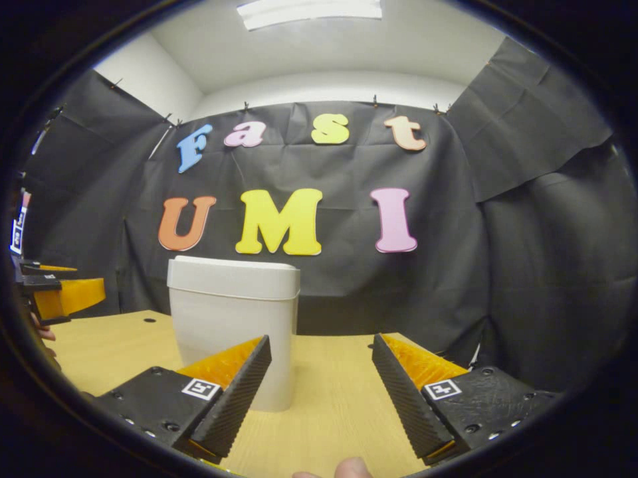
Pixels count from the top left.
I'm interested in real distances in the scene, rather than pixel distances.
how far away is the spot at (186, 180) from the spot at (474, 157)
140.5 centimetres
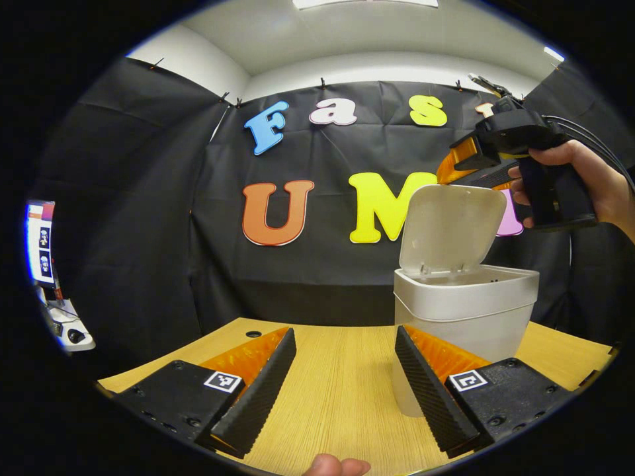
how far away is the spot at (231, 252) from the spot at (350, 375)
65.1 centimetres
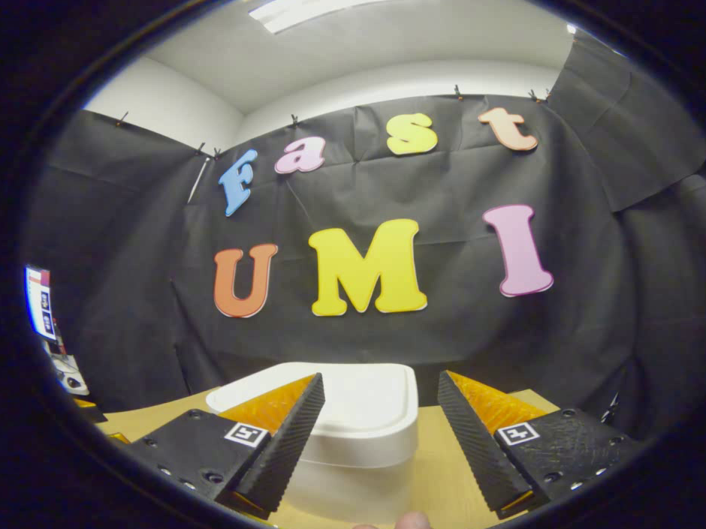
how far away is the spot at (438, 190) from the spot at (217, 122)
166.5 centimetres
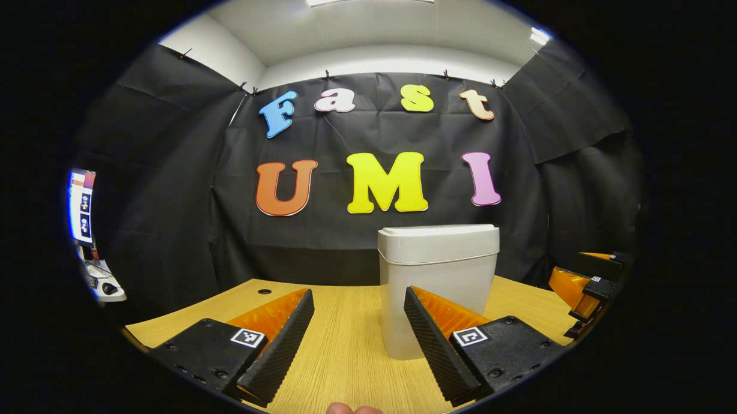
how far away is the spot at (218, 116) from the spot at (251, 111)
21.6 centimetres
